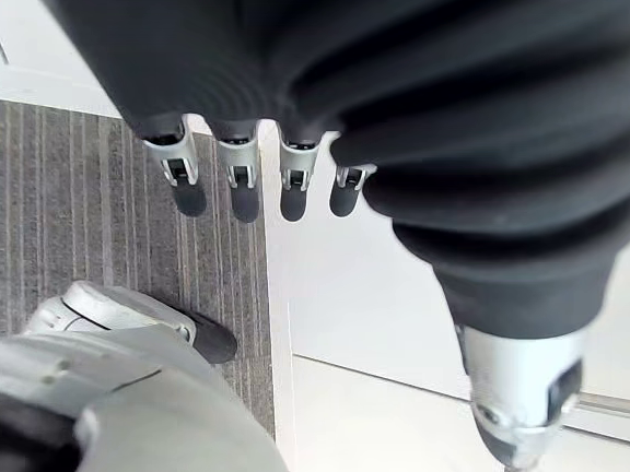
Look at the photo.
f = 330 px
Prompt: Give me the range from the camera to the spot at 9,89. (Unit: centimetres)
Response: 48.1

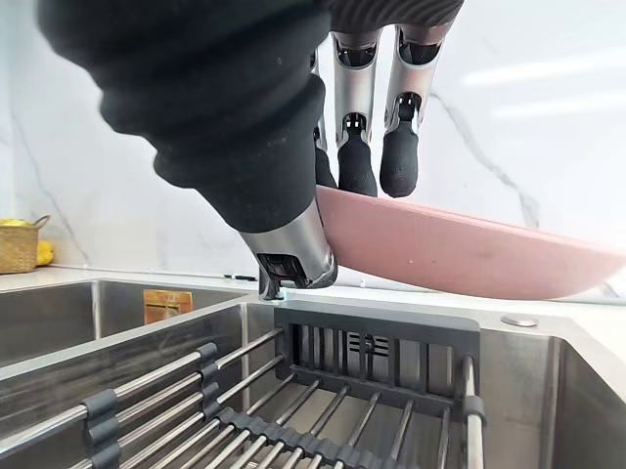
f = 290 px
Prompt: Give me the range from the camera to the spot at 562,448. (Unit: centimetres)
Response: 14.7

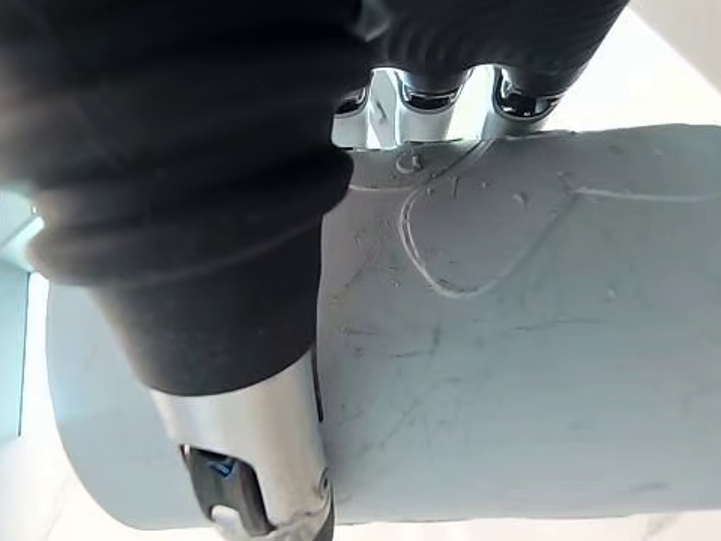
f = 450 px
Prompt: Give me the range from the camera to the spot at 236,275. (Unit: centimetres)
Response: 5.5

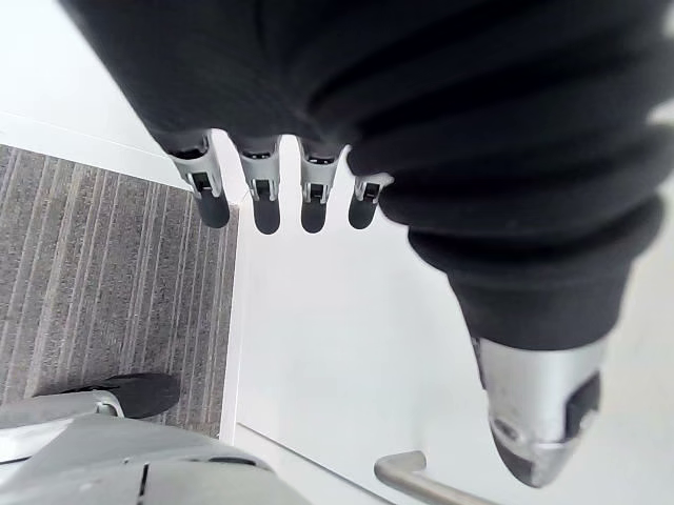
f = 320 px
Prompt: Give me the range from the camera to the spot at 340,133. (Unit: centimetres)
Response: 6.1

